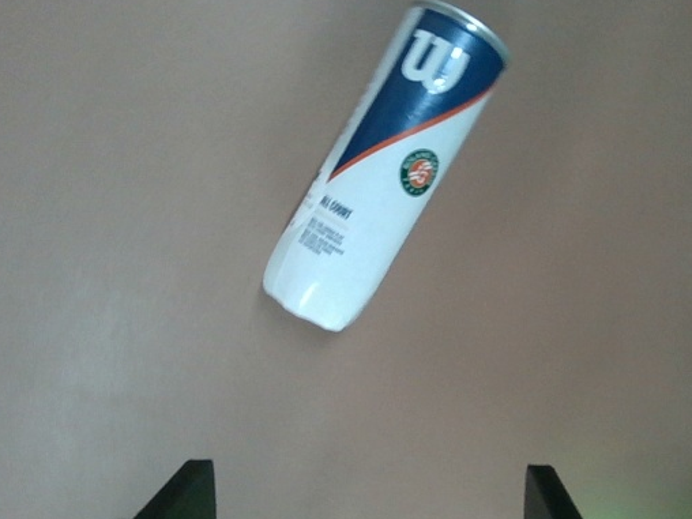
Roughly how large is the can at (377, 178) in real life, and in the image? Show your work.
Physical span ≈ 20.9 cm
Edge pixels: (300, 316), (470, 15)
Span in pixels = √((470 − 300)² + (316 − 15)²) = 346 px
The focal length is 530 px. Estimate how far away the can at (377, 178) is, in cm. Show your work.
Depth = focal length × physical span ÷ span in pixels = 530 × 20.9 ÷ 346 = 32.0 cm
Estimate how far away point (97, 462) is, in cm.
39.4
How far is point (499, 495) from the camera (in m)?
0.506
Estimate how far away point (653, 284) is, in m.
0.491
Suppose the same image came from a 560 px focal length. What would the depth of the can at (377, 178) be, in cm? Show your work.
Depth = focal length × physical span ÷ span in pixels = 560 × 20.9 ÷ 346 = 33.8 cm
